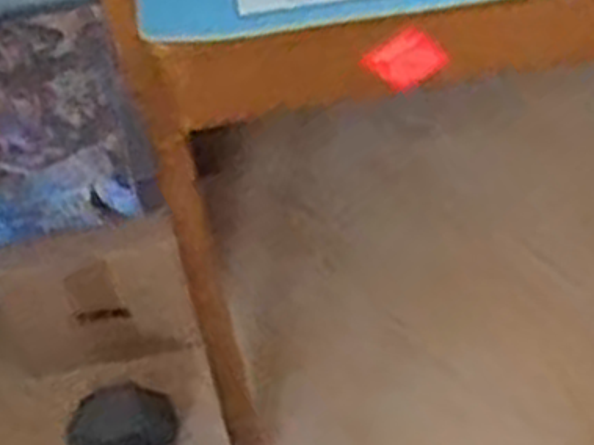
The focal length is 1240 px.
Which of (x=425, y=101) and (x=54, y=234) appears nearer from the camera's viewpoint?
(x=54, y=234)

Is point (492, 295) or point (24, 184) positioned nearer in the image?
point (24, 184)

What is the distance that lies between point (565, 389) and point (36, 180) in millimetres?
632

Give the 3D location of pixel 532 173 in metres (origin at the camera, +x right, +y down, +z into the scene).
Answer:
(0.288, -0.060, 1.504)

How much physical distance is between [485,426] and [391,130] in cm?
39.8

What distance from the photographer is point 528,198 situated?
149.3cm

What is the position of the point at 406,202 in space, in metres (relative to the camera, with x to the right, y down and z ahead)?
(0.135, -0.024, 1.528)

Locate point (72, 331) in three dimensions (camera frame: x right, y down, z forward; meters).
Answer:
(-0.255, 0.124, 1.441)

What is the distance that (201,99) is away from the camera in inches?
31.33

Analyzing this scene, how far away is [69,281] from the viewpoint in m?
1.398

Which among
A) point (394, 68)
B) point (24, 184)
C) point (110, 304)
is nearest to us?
point (394, 68)

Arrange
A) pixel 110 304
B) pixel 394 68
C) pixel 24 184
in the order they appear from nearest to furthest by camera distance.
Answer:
pixel 394 68 < pixel 24 184 < pixel 110 304

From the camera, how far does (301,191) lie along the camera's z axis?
1558 millimetres

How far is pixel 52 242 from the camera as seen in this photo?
4.437ft

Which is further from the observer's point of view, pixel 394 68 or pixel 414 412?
pixel 414 412

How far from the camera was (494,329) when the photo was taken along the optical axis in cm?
143.7

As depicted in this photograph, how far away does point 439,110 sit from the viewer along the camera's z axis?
4.957 feet

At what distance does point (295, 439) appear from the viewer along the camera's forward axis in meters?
1.363

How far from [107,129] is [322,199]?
13.59 inches

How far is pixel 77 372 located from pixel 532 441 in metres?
0.521

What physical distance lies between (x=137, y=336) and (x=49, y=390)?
11.7 cm

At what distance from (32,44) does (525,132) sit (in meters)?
0.596

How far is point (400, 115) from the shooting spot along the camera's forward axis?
1.525 metres
